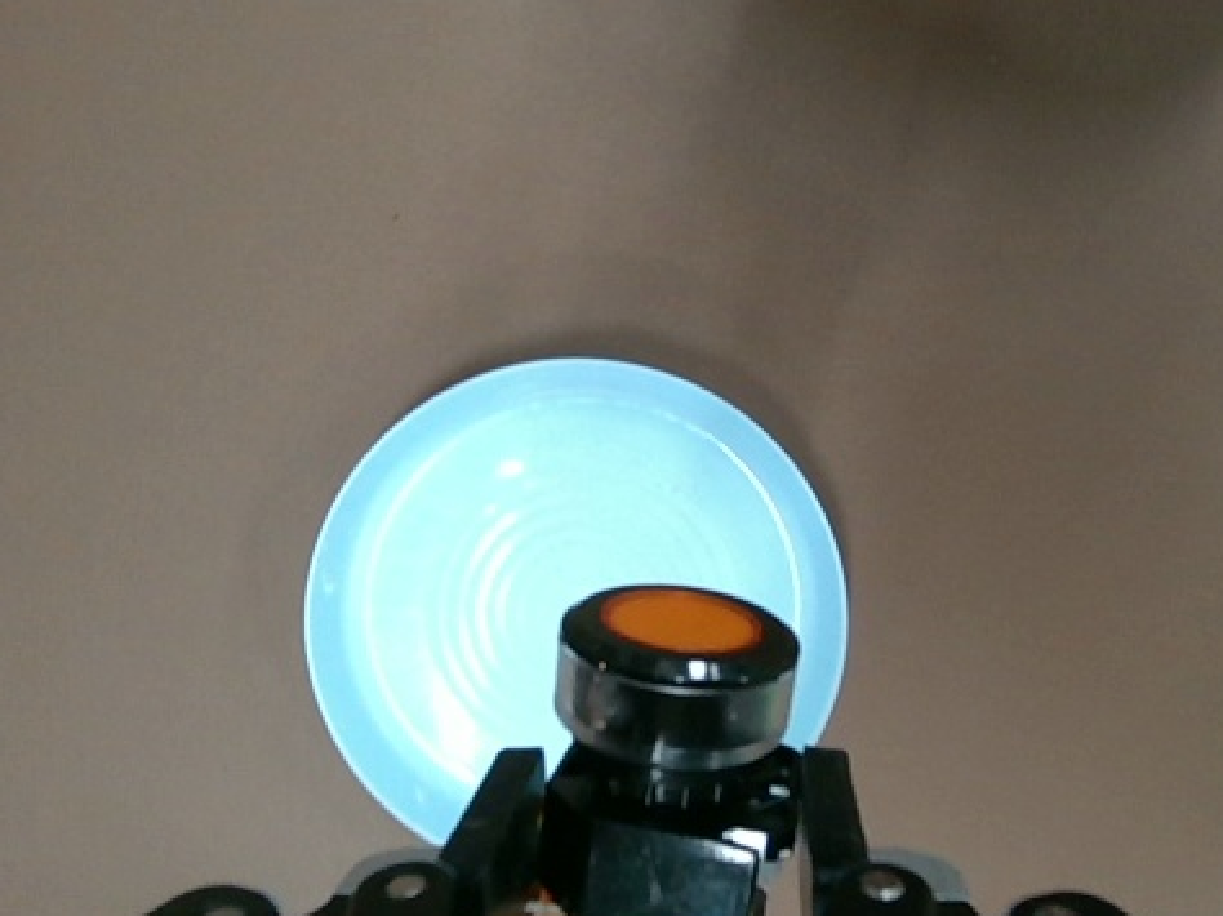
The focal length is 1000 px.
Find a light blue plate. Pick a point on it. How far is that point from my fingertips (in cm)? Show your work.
Where the fingertips would meet: pixel (667, 840), depth ≈ 16.4 cm
Light blue plate: pixel (548, 483), depth ≈ 34.9 cm
Ahead = object depth − fingertip depth = 34.9 − 16.4 = 18.5 cm
Right of the fingertips ≈ -5.3 cm
Down from the fingertips ≈ -5.5 cm
Distance = √(ahead² + right² + down²) = √(18.5² + (-5.3)² + (-5.5)²) = 20.0 cm
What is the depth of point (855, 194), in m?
0.35
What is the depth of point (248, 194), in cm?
33.4
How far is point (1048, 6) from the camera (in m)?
0.35
